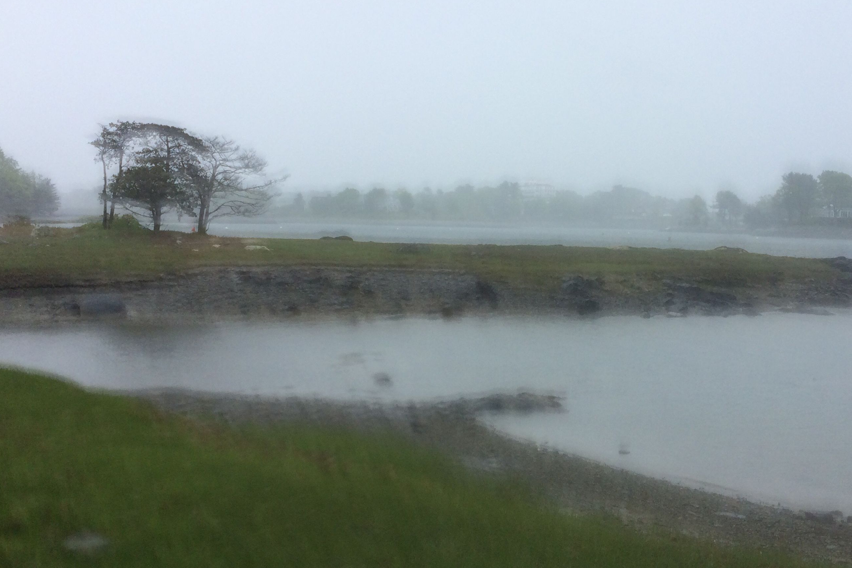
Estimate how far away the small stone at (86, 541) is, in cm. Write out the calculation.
Edges: (63, 540), (109, 545)
True size ≈ 29.3 cm
Apparent size = √((109 - 63)² + (545 - 540)²) = 46 px
Focal length ≈ 760 px
Depth = focal length · true size / apparent size = 760 · 29.3 / 46 = 484.1 cm
